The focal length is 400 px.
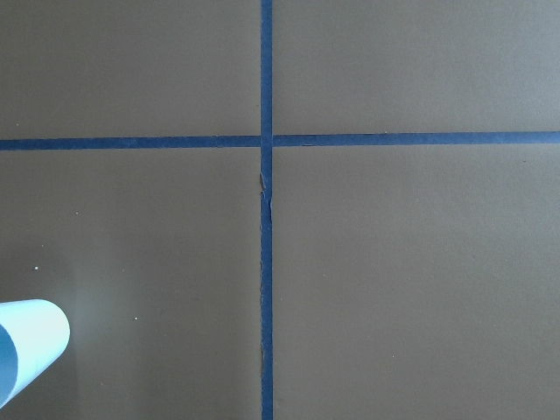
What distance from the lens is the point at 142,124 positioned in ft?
1.176

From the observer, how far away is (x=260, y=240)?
35.5 cm

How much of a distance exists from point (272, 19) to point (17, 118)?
0.244 meters

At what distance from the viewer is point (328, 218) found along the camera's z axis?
35.3cm

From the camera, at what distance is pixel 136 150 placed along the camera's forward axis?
359 mm

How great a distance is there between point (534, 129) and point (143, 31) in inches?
13.88

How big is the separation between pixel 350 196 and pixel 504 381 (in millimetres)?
207

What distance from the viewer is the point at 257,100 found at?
14.00 inches

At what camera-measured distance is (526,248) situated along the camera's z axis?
34.8 cm

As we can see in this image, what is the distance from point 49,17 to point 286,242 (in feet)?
0.963

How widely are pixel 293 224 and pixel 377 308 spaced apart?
10.3cm

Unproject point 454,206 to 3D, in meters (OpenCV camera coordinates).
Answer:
(0.150, -0.001, 0.350)

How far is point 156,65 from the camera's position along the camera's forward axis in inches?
14.11

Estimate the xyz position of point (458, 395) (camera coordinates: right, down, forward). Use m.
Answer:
(0.153, 0.161, 0.348)

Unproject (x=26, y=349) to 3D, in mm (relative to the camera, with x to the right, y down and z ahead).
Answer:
(-180, 100, 285)

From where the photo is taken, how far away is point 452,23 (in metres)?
0.351

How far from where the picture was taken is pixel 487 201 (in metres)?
0.349

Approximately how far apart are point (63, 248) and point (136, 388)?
140 mm
